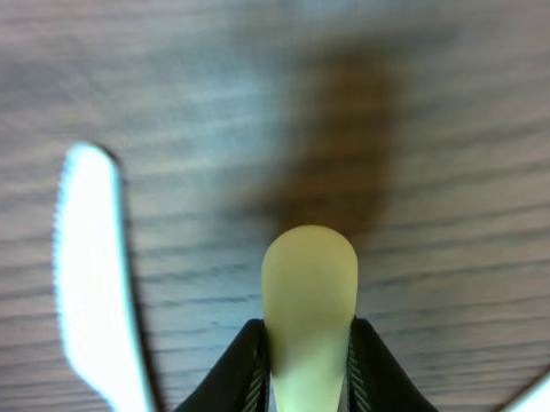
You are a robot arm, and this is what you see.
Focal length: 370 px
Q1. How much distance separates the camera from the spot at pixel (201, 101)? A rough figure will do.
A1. 10 centimeters

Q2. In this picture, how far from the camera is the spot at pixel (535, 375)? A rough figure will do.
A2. 12 centimeters

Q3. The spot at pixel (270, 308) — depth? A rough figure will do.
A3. 9 centimeters

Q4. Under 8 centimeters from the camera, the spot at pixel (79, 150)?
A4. no

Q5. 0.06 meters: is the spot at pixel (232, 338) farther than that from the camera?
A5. yes

